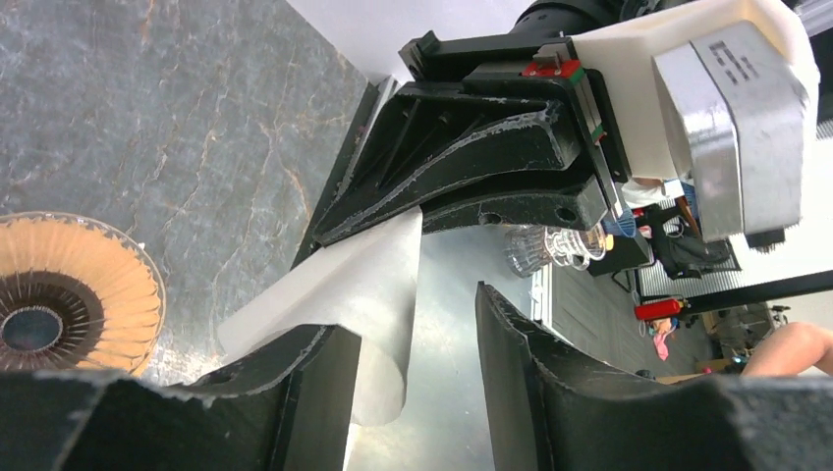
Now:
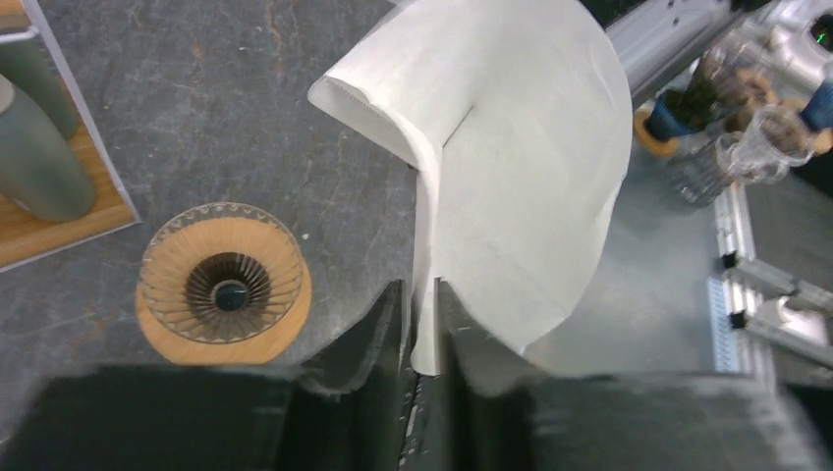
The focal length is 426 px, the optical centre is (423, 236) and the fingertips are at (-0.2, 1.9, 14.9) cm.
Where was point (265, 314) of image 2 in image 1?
[91, 354]
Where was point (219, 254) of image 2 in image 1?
[31, 273]
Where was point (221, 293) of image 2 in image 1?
[17, 323]
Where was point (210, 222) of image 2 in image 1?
[27, 226]
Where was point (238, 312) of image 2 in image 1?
[37, 355]
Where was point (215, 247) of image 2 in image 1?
[27, 261]
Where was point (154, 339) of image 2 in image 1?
out of view
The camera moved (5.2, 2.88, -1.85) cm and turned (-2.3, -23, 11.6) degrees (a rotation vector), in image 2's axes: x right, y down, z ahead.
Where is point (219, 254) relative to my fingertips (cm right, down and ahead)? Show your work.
In image 1: (31, 273)
Lens distortion: small
Corrected for the turn = (31, 273) rotated by (2.3, 23, -11.6) degrees = (281, 296)
Parallax in x = 281 − 219 = 62 px
Pixels from centre = 281 − 423 = -142 px
Depth = (focal length × move right − pixels from centre × move ahead) ÷ parallax = (426 × 5.2 − (-142) × (-1.85)) ÷ 62 = (2215.2 − 262.7) ÷ 62 = 1952.5 ÷ 62 = 31.5 cm
Right of the camera = (x − centre x) × depth ÷ focal length = (219 − 423) × 31.5 ÷ 426 = -15.1 cm
Down from the camera = (y − centre y) × depth ÷ focal length = (254 − 236) × 31.5 ÷ 426 = 1.3 cm
From the fingertips = (right, down, depth) − fingertips = (-15.1, 1.3, 31.5) − (-0.2, 1.9, 14.9) = (-14.9, -0.6, 16.6) cm
Between the fingers? no
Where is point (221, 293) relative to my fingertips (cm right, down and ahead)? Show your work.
In image 1: (17, 323)
Lens distortion: small
Corrected for the turn = (17, 323) rotated by (2.3, 23, -11.6) degrees = (280, 335)
Parallax in x = 280 − 221 = 59 px
Pixels from centre = 280 − 423 = -143 px
Depth = (focal length × move right − pixels from centre × move ahead) ÷ parallax = (426 × 5.2 − (-143) × (-1.85)) ÷ 59 = (2215.2 − 264.55) ÷ 59 = 1950.65 ÷ 59 = 33.1 cm
Right of the camera = (x − centre x) × depth ÷ focal length = (221 − 423) × 33.1 ÷ 426 = -15.7 cm
Down from the camera = (y − centre y) × depth ÷ focal length = (293 − 236) × 33.1 ÷ 426 = 4.4 cm
From the fingertips = (right, down, depth) − fingertips = (-15.7, 4.4, 33.1) − (-0.2, 1.9, 14.9) = (-15.5, 2.5, 18.2) cm
Between the fingers? no
